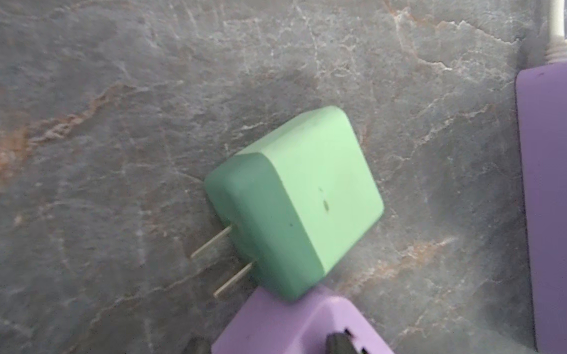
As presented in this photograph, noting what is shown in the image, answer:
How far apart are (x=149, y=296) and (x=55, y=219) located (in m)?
0.04

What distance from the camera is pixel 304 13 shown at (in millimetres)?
129

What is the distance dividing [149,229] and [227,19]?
7.0 centimetres

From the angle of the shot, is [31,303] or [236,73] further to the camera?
[236,73]

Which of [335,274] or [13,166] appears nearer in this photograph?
[13,166]

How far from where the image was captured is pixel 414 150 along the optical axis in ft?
0.53

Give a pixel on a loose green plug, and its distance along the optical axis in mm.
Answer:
[293, 203], 96 mm

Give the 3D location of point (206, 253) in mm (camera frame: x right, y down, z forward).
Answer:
(-26, 24, 112)

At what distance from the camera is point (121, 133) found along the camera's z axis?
0.321ft

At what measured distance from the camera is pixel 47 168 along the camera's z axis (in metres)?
0.09

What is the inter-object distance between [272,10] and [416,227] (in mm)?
110

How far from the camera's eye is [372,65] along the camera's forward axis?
146 mm

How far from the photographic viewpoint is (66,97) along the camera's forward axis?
0.297 ft

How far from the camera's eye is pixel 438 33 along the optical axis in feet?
0.55

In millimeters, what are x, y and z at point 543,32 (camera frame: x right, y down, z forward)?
(158, -83, 215)

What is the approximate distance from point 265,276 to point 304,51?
79mm

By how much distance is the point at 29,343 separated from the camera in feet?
0.29

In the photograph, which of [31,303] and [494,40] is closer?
[31,303]
